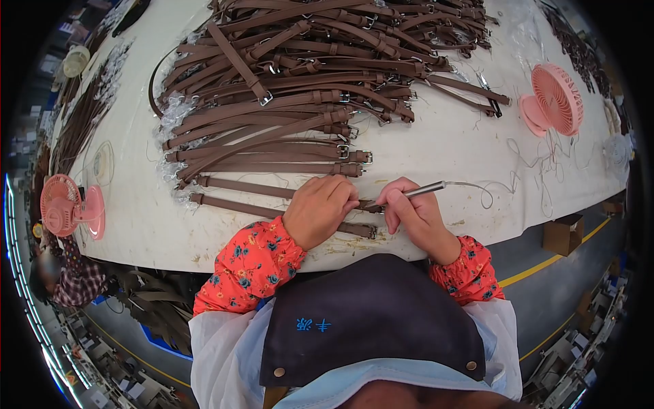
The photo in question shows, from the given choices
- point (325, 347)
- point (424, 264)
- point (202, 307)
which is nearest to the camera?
point (325, 347)

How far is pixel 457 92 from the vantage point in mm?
283

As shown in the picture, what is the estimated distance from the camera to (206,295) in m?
0.28

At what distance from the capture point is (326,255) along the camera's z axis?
1.100 feet

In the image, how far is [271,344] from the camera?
18.8cm

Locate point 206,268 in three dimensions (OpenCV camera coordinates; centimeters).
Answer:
(-22.8, 12.0, 35.2)

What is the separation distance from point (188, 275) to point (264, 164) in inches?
17.80

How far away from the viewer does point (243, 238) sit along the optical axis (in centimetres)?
29.0

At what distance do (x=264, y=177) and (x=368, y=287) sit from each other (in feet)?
0.77

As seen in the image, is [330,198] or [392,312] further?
[330,198]

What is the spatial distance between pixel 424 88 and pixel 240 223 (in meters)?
0.40

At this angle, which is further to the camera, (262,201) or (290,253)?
(262,201)

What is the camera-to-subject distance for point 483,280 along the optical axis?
9.72 inches

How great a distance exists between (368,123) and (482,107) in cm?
23.6

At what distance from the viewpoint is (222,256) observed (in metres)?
0.30

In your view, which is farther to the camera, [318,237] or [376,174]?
[376,174]

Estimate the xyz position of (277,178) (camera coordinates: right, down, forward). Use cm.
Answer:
(-7.4, -4.7, 33.4)

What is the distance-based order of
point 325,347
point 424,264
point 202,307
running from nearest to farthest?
point 325,347
point 202,307
point 424,264

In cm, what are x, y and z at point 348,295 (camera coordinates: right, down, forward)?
(3.1, 10.8, 23.7)

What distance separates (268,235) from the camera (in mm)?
280

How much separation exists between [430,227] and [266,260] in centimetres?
21.6

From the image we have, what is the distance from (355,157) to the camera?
0.31m

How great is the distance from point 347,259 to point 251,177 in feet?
0.69
